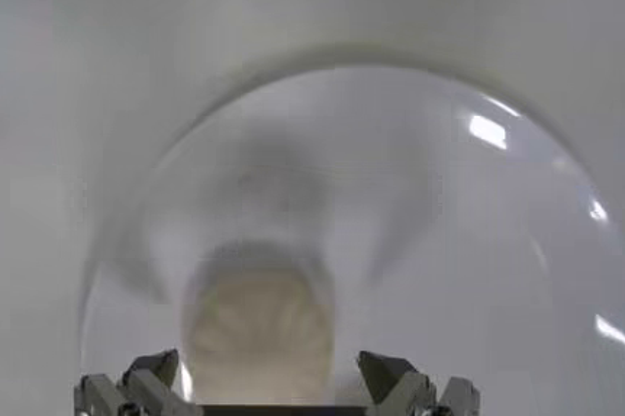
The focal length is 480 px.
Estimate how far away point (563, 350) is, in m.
0.289
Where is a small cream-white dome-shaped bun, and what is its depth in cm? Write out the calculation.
Position in the image: (260, 326)
Edge pixels: (189, 335), (332, 335)
Size in the image = 332 - 189 = 143 px
Physical size ≈ 8.3 cm
Distance from the camera = focal length · physical size / size in the image = 480 · 8.3 / 143 = 27.9 cm
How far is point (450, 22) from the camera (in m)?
0.285
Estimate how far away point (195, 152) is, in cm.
25.2
